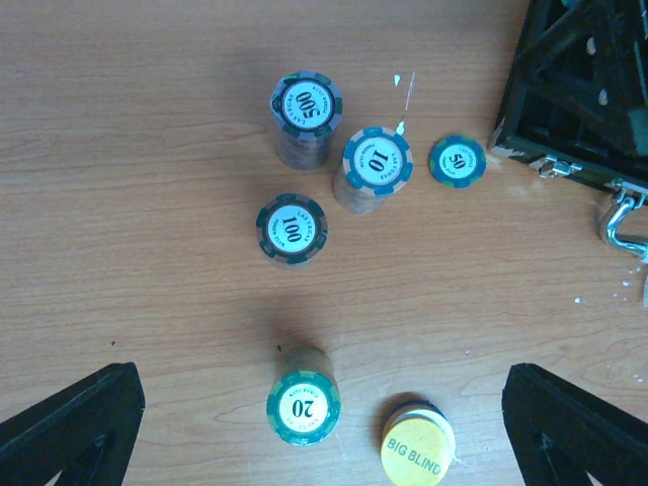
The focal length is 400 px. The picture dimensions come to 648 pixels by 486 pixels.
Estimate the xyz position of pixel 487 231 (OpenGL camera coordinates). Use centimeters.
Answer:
(12.5, 1.0, -29.5)

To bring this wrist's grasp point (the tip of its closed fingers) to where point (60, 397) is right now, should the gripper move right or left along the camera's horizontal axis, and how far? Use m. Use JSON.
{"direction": "left", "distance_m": 0.049}

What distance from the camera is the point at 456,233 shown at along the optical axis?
293mm

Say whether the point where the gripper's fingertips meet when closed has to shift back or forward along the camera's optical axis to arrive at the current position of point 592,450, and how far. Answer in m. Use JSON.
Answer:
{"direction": "back", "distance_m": 0.030}

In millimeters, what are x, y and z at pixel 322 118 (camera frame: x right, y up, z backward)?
(1, 71, -221)

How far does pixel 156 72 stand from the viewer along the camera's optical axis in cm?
28.6

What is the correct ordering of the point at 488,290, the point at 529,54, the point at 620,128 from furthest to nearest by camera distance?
the point at 488,290, the point at 529,54, the point at 620,128

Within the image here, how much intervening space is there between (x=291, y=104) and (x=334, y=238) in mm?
102

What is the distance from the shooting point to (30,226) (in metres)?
0.273

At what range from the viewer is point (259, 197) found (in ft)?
0.935

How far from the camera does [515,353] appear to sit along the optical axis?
290 mm

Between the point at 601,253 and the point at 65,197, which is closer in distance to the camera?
the point at 65,197

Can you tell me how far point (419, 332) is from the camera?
0.940 feet

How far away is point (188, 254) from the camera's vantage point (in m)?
0.279

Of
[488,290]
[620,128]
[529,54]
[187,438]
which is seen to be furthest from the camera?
[488,290]

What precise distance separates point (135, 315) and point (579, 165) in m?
0.325

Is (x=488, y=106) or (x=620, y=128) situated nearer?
(x=620, y=128)

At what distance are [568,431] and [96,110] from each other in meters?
0.321

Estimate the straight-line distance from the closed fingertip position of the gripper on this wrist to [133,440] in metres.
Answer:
0.047

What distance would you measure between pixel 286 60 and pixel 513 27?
7.13 inches

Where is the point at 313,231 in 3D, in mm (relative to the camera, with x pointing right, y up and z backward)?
(-4, 8, -218)

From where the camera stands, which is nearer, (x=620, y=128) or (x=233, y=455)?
(x=620, y=128)

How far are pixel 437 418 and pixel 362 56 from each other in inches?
10.49

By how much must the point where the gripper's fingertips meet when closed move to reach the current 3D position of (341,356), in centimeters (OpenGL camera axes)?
(1.5, -4.5, -18.6)

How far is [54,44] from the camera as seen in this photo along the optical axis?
282 millimetres

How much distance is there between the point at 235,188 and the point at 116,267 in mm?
99

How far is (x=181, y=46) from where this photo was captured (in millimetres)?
289
